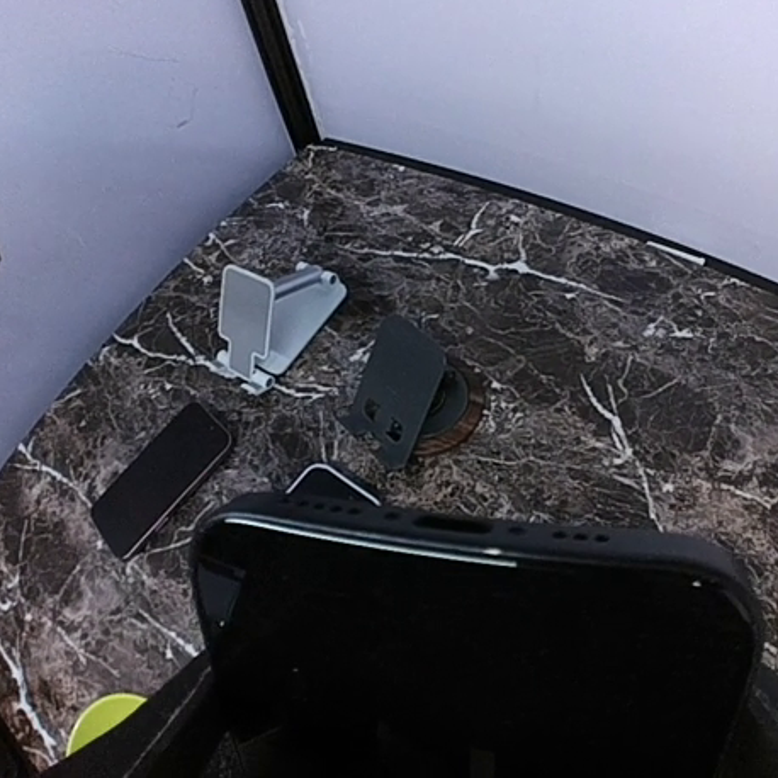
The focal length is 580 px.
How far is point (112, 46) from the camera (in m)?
0.452
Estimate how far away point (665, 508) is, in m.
0.392
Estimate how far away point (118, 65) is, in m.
0.468
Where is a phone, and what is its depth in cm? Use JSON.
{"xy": [174, 464], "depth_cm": 44.4}
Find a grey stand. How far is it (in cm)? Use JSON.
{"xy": [269, 318], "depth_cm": 45.0}
